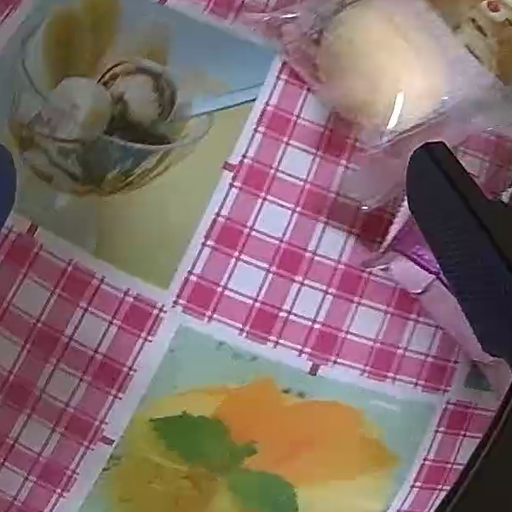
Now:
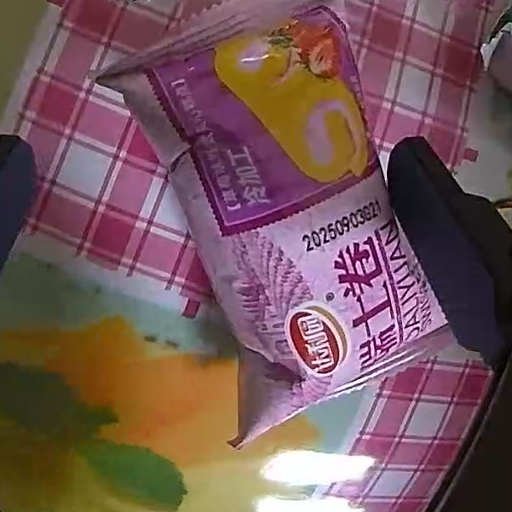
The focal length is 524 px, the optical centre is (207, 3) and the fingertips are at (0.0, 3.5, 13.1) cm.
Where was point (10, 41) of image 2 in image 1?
[196, 194]
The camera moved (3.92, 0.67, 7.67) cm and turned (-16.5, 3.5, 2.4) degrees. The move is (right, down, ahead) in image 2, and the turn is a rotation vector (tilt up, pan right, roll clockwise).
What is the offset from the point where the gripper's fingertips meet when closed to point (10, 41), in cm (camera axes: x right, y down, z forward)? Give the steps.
Match in image 1: (196, 194)
Lens distortion: noticeable, but triangulation still works here
Without the rotation = (196, 194) rotated by (16.5, -3.5, -2.4) degrees = (170, 36)
Parallax in x = 170 − 10 = 160 px
Pixels from centre = 170 − 207 = -37 px
Depth = (focal length × move right − pixels from centre × move ahead) ÷ parallax = (524 × 3.92 − (-37) × 7.67) ÷ 160 = (2054.08 − (-283.79)) ÷ 160 = 2337.87 ÷ 160 = 14.6 cm
Right of the camera ≈ -5.8 cm
Down from the camera ≈ 1.1 cm
From the fingertips = (right, down, depth) − fingertips = (-5.8, 1.1, 14.6) − (0.0, 3.5, 13.1) = (-5.8, -2.4, 1.5) cm
Is that point where the fingertips would close? no
